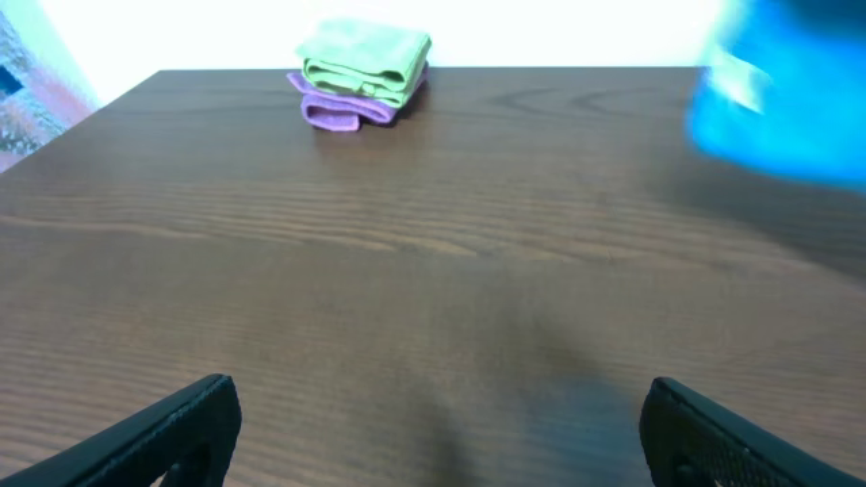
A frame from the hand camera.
Seen from my wrist camera, is the cloth located at (366, 56) above or below my line, and how far?
[A] down 4.8 centimetres [B] up 4.8 centimetres
Answer: [B] up 4.8 centimetres
Do we move right or left to line up with the cloth located at (366, 56)?
[A] right [B] left
Answer: [B] left
Along the gripper's pointing direction, how far is the fingertip plane from the cloth located at (366, 56)?
[A] 42.4 centimetres [B] 70.6 centimetres
Answer: [A] 42.4 centimetres
